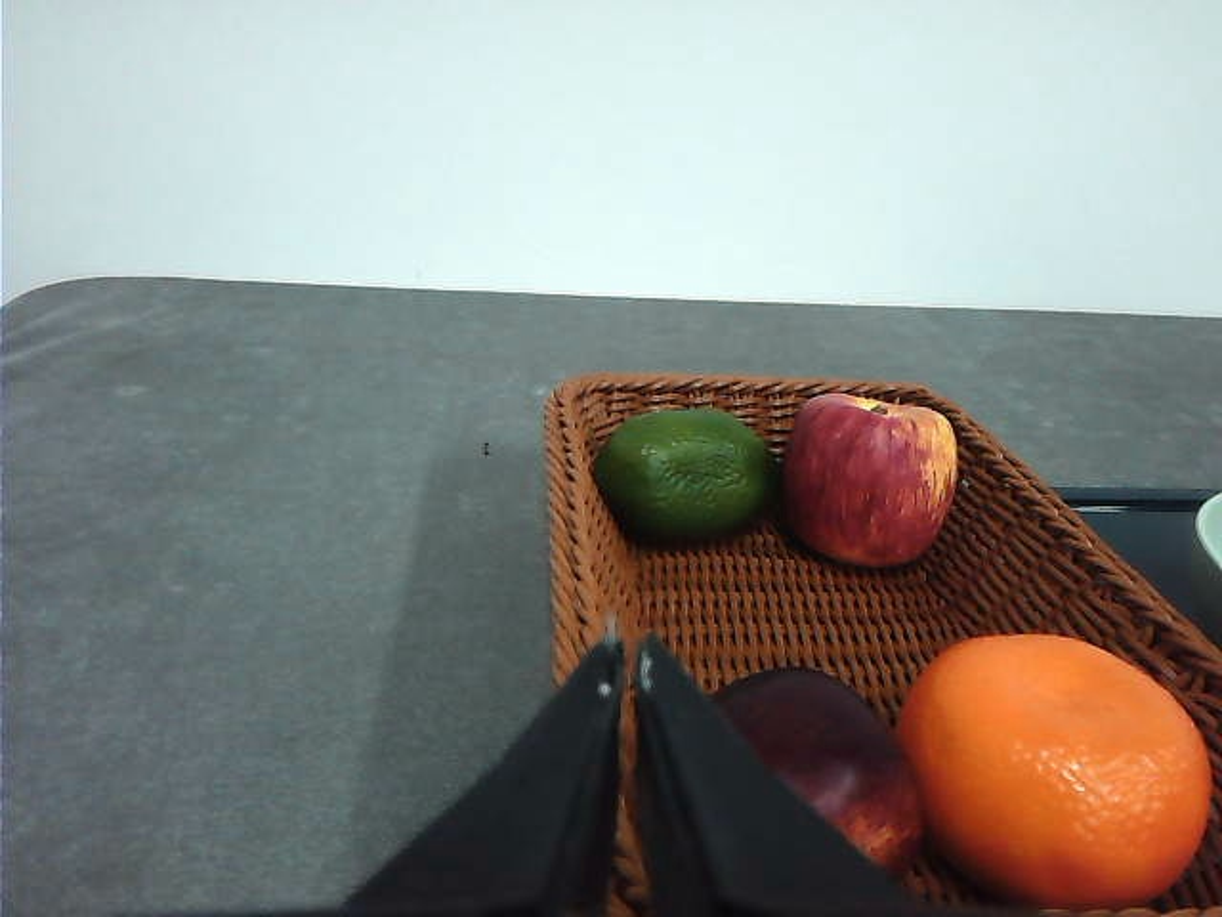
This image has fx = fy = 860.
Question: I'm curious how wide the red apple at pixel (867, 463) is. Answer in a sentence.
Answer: Width-wise, the red apple at pixel (867, 463) comes in at 2.6 inches.

